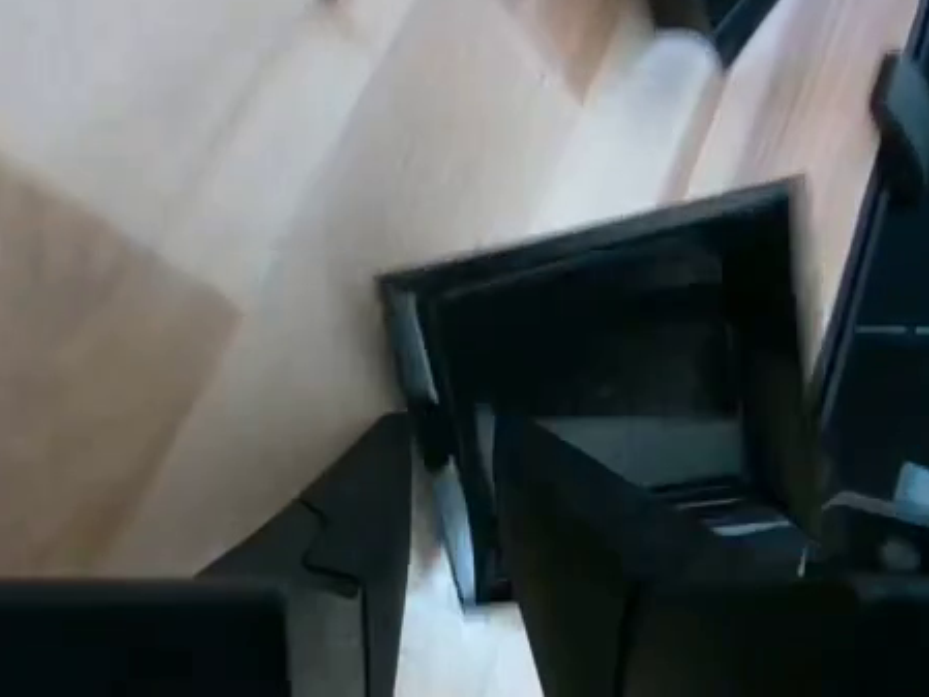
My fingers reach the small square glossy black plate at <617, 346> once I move 0.029 metres to the right, 0.013 metres up and 0.014 metres forward.
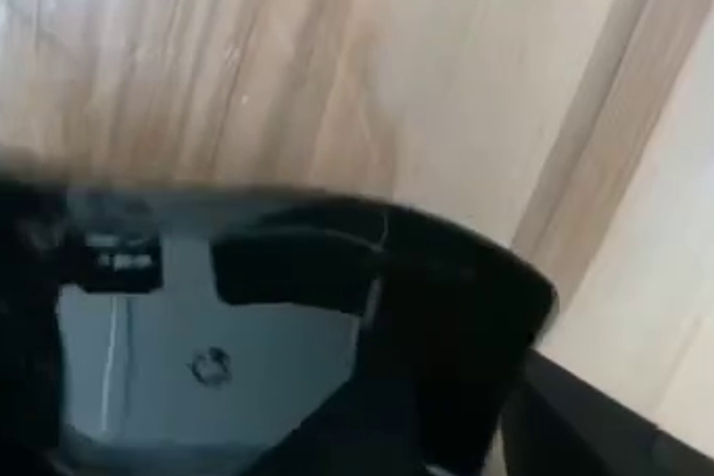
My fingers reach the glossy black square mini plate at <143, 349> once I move 0.051 metres to the left, 0.004 metres up and 0.002 metres forward.
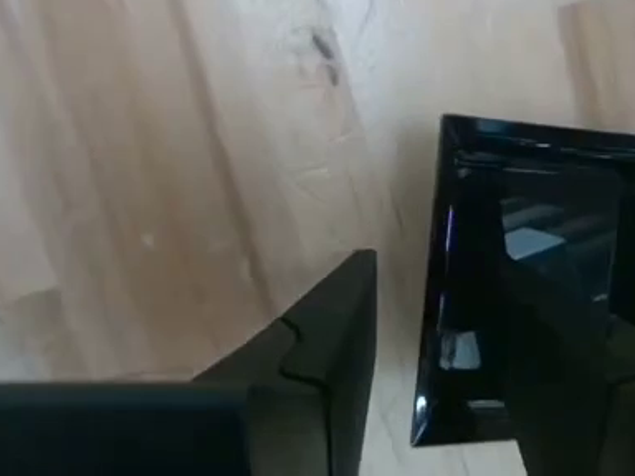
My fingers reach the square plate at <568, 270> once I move 0.027 metres to the right, 0.002 metres up and 0.002 metres back.
